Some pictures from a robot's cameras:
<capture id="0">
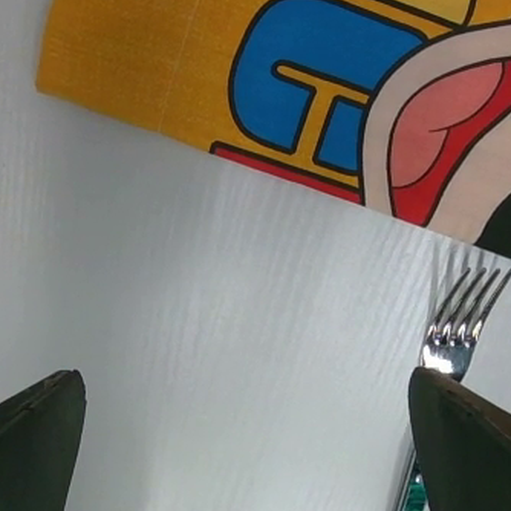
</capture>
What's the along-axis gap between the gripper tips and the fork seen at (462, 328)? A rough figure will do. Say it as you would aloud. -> Nine centimetres
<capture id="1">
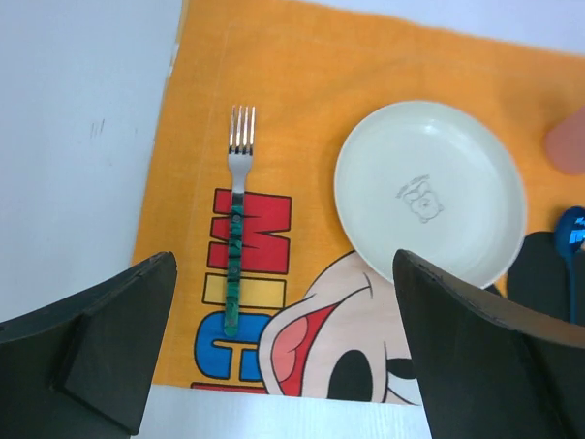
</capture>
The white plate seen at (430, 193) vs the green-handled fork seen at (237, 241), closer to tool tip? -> The green-handled fork
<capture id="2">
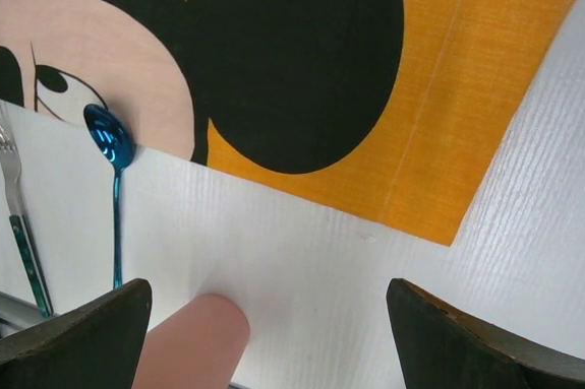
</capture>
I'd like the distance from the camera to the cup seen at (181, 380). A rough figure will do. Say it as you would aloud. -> Twenty-four centimetres
